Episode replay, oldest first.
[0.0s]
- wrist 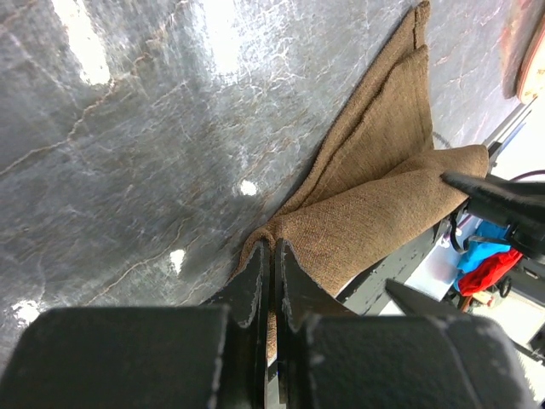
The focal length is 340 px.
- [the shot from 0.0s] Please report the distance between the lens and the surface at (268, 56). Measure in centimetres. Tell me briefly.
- Approximately 12.0 centimeters.
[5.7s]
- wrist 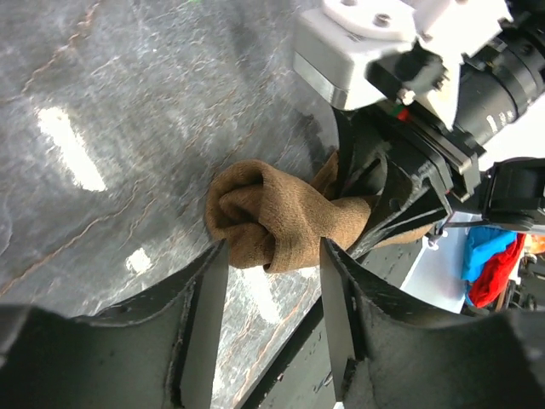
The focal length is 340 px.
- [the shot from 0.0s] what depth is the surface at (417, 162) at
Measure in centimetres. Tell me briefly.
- About 23.5 centimeters.
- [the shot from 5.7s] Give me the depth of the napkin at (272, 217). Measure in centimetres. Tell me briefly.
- It's 16.0 centimeters away.
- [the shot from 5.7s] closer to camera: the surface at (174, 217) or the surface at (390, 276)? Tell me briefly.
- The surface at (174, 217).
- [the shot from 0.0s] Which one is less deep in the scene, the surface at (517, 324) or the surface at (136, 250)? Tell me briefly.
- The surface at (136, 250) is nearer.
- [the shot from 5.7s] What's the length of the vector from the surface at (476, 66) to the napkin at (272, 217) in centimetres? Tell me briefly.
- roughly 13.3 centimeters
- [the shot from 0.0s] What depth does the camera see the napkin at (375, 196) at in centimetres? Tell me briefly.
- I'd say 19.0 centimeters.
